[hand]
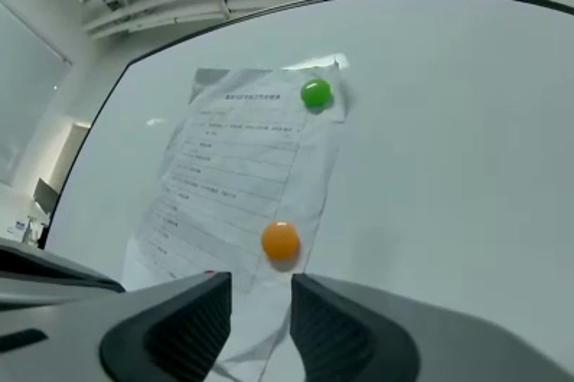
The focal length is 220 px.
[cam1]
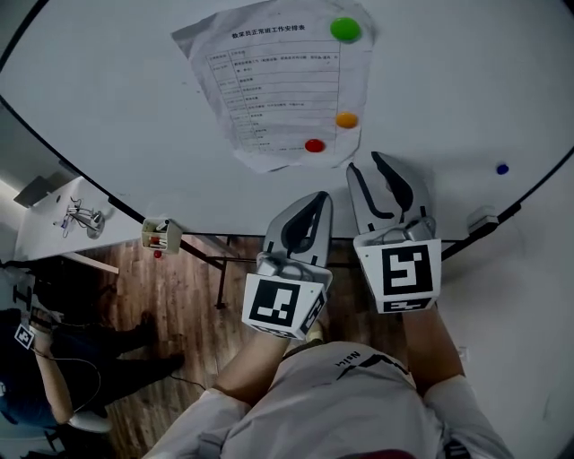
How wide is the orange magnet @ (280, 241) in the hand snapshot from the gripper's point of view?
1.1 inches
